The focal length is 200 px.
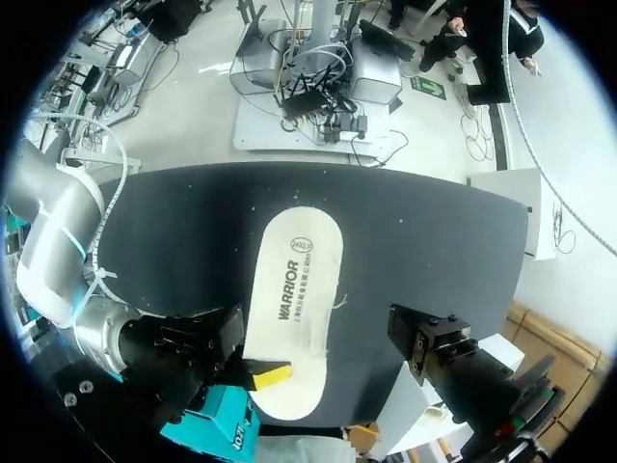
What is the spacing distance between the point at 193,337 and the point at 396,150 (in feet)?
3.88

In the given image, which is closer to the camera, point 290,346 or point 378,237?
point 290,346

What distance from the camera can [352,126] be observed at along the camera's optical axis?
83.5cm

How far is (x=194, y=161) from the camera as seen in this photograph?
3.081 feet

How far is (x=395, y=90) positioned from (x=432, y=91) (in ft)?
1.93

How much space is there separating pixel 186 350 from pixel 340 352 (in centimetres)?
36.1

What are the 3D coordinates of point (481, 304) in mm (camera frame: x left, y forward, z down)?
(-406, 363, 161)

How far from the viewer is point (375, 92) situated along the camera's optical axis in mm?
749

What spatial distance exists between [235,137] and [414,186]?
90.8 cm

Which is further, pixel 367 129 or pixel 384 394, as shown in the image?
pixel 367 129

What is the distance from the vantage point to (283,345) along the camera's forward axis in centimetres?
16.2

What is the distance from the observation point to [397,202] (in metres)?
0.31

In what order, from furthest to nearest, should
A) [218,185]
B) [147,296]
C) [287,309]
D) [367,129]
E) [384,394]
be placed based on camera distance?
[367,129], [384,394], [147,296], [218,185], [287,309]

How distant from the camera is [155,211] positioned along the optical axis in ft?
0.95

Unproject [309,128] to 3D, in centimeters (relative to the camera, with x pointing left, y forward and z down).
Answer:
(3.8, 88.0, -53.5)

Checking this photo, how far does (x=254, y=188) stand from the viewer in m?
0.30

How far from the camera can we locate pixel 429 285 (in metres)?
0.34
